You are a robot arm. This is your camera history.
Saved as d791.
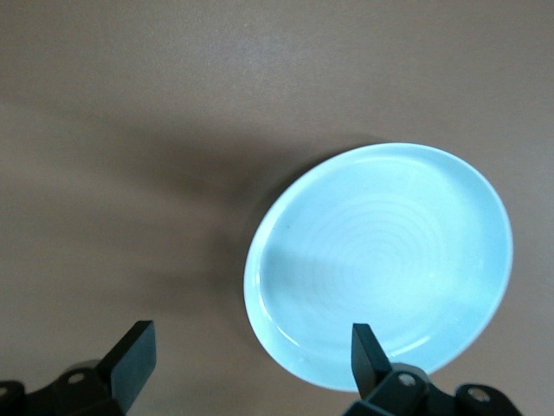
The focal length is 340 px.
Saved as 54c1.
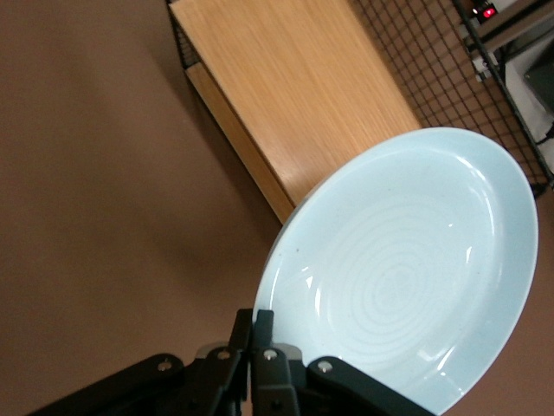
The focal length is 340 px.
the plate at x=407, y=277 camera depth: 19.5 centimeters
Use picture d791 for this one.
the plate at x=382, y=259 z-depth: 23.7 centimeters
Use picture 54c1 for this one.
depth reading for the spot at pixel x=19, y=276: 40.7 centimeters
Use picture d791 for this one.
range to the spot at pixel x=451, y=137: 21.9 centimeters
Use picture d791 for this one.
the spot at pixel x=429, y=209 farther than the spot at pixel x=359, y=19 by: 3.7 centimeters
